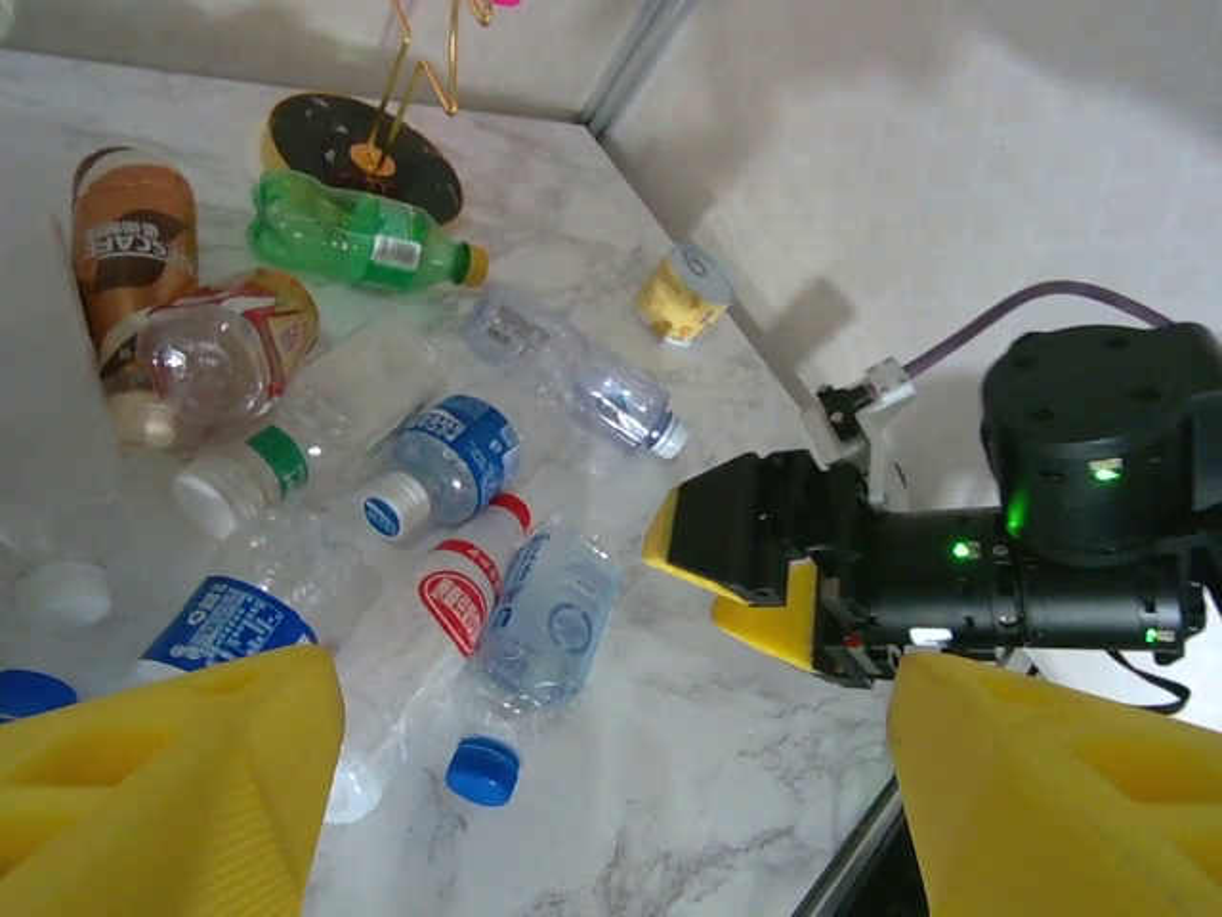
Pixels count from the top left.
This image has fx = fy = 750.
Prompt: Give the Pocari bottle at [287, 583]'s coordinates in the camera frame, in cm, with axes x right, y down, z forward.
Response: (-14.0, 5.6, 32.5)

